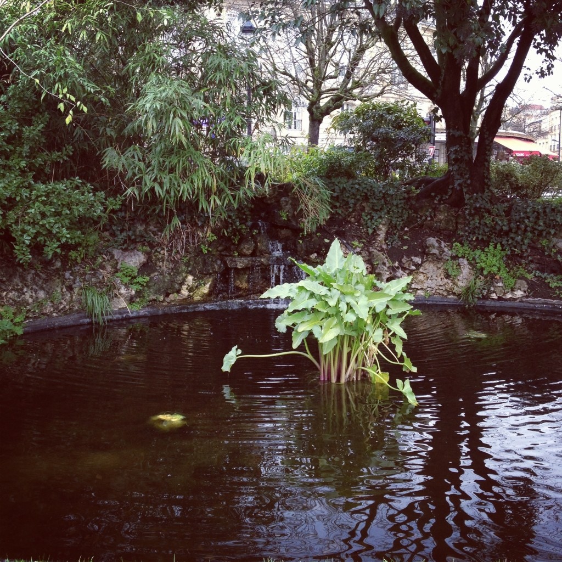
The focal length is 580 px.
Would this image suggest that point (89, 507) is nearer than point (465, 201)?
Yes

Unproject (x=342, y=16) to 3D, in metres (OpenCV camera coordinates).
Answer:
(1.08, -4.69, 10.25)

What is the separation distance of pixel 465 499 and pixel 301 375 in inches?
108

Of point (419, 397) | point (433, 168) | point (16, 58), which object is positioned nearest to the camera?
point (419, 397)

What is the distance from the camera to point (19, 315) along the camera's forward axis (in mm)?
8344

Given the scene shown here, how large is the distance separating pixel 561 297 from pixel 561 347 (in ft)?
12.0

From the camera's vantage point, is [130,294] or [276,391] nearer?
[276,391]

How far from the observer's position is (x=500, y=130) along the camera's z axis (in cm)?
2873

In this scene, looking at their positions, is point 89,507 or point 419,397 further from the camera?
point 419,397

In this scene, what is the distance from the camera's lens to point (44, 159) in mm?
8914

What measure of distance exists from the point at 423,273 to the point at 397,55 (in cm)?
429

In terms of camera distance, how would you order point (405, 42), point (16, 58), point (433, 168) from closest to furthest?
point (16, 58)
point (433, 168)
point (405, 42)

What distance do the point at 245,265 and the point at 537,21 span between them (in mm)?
6467

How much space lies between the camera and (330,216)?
12055 mm

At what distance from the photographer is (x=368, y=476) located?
12.9ft

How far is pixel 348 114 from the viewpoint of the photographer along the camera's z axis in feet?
49.0

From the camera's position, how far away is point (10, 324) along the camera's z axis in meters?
7.93

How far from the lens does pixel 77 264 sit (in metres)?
9.55

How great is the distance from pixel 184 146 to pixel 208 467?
20.2 feet

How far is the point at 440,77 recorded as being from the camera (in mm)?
11570

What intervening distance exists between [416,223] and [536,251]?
7.82ft

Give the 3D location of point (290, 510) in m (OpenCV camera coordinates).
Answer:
(0.06, 1.38, 3.49)

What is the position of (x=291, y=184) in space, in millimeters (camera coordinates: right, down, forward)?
(201, -1919, 11469)
